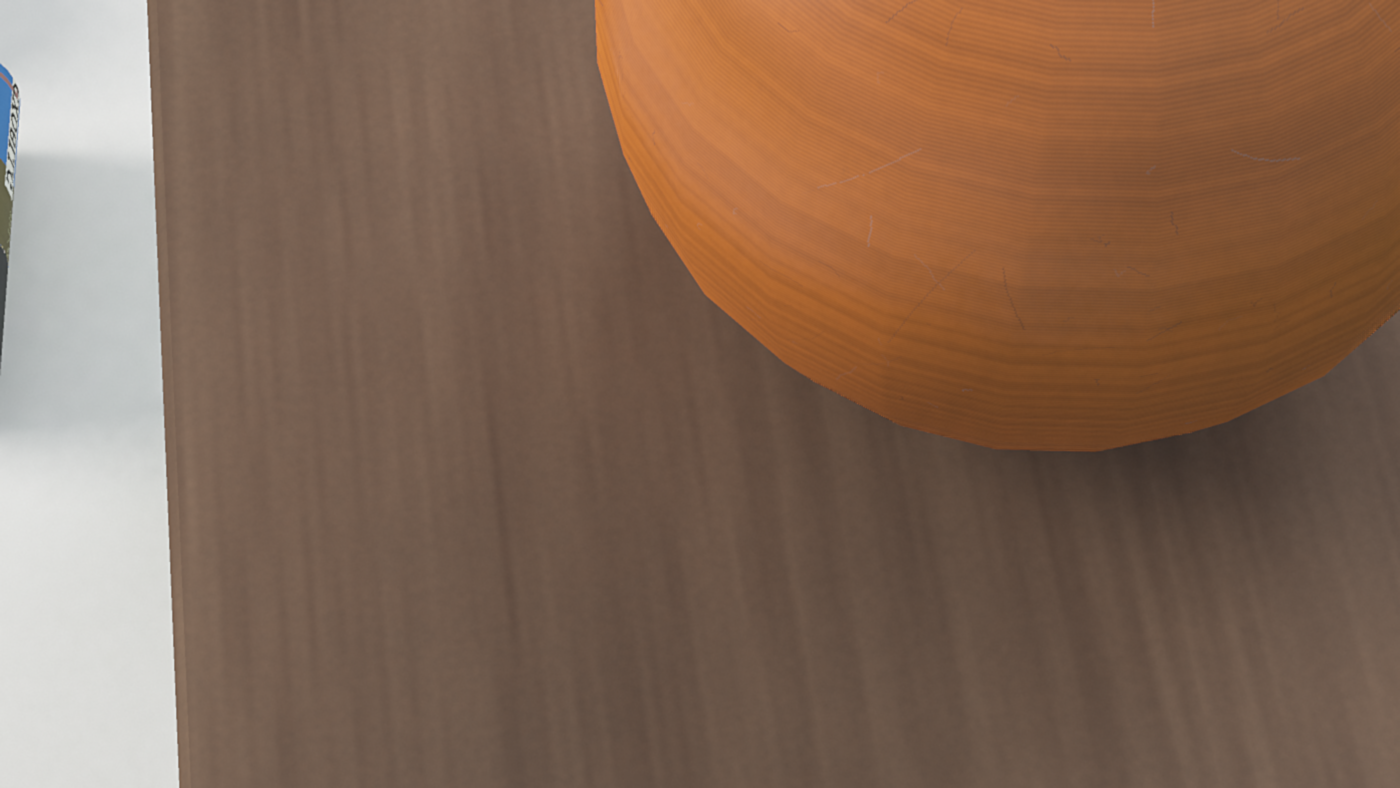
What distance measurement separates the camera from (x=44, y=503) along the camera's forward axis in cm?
54.0

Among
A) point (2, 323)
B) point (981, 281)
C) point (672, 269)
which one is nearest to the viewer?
point (981, 281)

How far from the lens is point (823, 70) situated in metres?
0.22

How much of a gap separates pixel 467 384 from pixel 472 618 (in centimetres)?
2.2

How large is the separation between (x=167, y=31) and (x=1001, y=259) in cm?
9.7

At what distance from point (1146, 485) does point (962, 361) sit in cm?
3.8

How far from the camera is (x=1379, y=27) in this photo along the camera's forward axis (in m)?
0.22

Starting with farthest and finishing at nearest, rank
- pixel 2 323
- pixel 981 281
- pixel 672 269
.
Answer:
pixel 2 323 > pixel 672 269 > pixel 981 281

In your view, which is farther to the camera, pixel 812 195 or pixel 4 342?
pixel 4 342

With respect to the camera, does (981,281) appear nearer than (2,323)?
Yes

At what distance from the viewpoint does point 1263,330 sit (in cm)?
22.5

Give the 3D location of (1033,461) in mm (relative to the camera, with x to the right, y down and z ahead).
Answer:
(27, 5, 260)

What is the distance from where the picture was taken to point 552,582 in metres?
0.25

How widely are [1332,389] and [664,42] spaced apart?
0.07m

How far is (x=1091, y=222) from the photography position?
0.22 metres

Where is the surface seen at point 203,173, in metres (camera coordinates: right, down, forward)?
(-0.042, -0.019, 0.276)

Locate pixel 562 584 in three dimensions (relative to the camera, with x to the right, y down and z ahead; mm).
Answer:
(-11, 15, 253)

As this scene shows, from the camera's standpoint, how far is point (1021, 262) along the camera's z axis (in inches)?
8.58

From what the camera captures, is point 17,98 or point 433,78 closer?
point 433,78

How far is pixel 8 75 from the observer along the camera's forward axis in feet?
1.85

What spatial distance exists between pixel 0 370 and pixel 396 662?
0.999ft

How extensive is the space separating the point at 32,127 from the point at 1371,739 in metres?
0.39

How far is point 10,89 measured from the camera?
0.56m
